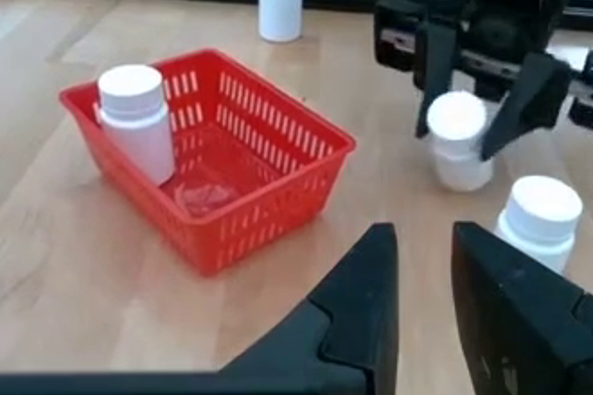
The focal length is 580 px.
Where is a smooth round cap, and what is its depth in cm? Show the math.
Position in the image: (132, 94)
Edge pixels: (99, 91), (162, 91)
Size in the image = 162 - 99 = 63 px
Actual size ≈ 3.5 cm
Distance from the camera = focal length * actual size / size in the image = 580 * 3.5 / 63 = 32.2 cm
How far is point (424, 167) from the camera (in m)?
0.426
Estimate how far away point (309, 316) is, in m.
0.069
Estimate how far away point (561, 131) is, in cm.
48.6
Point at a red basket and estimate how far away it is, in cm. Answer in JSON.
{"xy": [259, 149], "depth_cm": 40.4}
